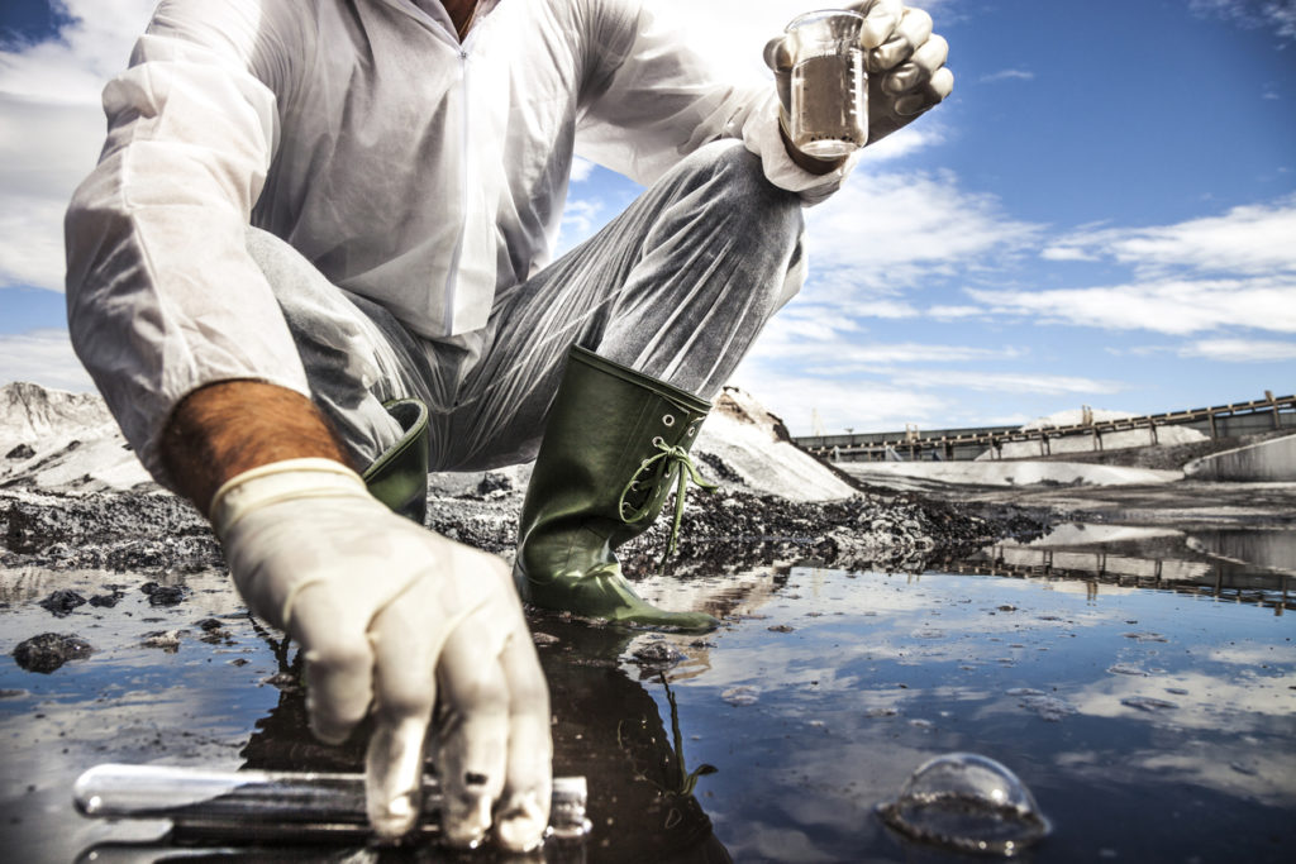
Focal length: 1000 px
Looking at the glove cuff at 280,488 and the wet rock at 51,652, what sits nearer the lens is the glove cuff.
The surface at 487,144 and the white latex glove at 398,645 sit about 0.80 m from each other.
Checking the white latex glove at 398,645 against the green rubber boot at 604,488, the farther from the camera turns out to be the green rubber boot.
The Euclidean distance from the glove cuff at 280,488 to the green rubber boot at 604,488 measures 0.49 m.
